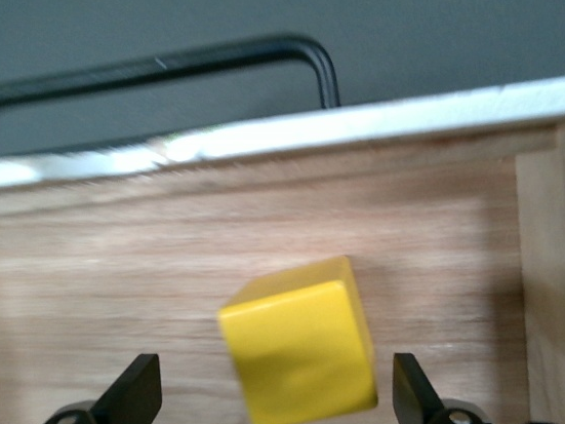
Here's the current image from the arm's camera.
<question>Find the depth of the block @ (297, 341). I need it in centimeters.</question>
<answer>Roughly 14.5 centimeters.</answer>
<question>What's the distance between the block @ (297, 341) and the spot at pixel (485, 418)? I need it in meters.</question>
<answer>Roughly 0.066 meters.</answer>
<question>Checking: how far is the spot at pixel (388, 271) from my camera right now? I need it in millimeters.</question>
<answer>The depth is 189 millimeters.</answer>
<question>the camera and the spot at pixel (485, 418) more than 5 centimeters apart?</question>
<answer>Yes.</answer>
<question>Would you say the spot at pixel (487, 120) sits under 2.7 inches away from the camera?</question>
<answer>No.</answer>
